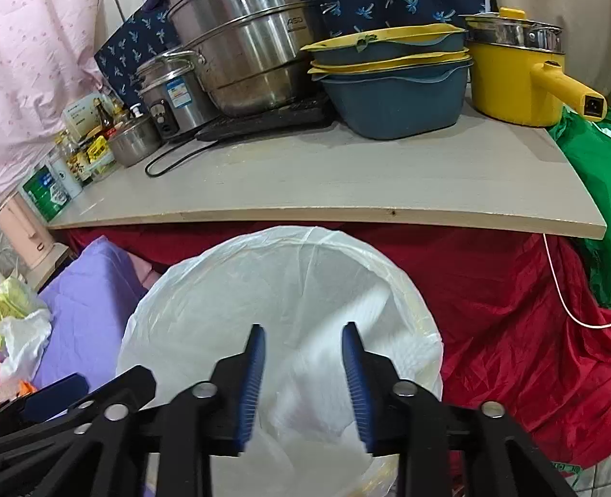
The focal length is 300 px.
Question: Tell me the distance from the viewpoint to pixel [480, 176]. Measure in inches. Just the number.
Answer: 10.1

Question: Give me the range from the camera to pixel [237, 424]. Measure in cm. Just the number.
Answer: 6.7

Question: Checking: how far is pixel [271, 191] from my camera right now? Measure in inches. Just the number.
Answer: 13.4

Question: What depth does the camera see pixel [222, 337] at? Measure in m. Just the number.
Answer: 0.316

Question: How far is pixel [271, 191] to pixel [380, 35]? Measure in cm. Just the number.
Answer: 35.0

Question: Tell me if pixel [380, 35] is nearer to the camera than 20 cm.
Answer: No

